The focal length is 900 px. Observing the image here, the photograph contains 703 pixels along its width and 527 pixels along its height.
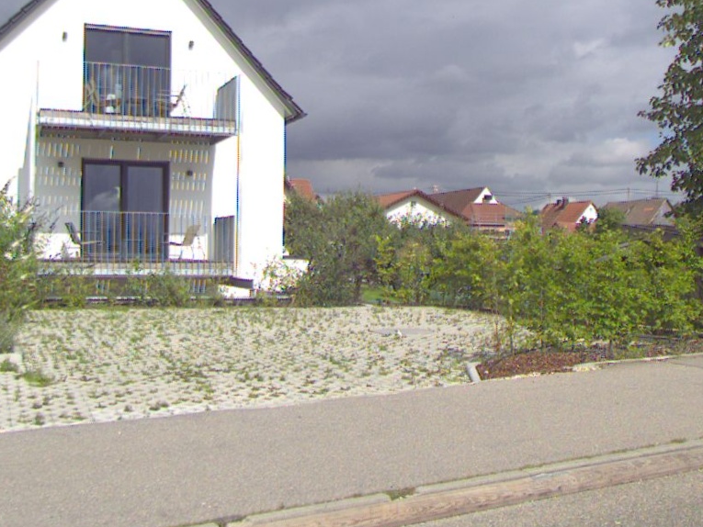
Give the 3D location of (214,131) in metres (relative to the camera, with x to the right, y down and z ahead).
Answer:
(-3.15, -2.90, 20.45)

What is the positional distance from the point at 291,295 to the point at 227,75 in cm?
501

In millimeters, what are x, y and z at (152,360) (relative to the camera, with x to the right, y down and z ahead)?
(-2001, 933, 9039)

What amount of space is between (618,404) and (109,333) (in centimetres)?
646

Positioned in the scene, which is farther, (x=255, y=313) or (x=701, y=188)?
(x=701, y=188)

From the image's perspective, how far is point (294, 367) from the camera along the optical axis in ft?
28.7

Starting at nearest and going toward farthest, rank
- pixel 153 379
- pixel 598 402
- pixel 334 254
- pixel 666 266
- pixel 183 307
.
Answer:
pixel 598 402 → pixel 153 379 → pixel 666 266 → pixel 183 307 → pixel 334 254

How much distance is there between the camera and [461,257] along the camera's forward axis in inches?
697

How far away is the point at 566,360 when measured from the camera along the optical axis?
9.28 metres

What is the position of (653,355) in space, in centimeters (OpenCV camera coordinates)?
(314, 92, 960)

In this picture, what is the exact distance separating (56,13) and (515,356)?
1447 centimetres

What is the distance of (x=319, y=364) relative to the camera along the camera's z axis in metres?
8.95

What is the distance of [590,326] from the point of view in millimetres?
10396

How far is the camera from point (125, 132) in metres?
20.2

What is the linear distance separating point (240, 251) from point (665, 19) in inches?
418

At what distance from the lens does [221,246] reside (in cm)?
1978

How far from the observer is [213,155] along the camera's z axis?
68.7ft

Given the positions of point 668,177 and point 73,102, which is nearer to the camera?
point 668,177

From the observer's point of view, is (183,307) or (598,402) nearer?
(598,402)

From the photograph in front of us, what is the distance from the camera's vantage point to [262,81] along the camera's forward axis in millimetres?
21350

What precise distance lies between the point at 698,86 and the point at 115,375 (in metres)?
13.1

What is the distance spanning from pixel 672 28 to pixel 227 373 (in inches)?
386

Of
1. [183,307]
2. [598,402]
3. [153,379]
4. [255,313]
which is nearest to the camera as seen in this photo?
[598,402]
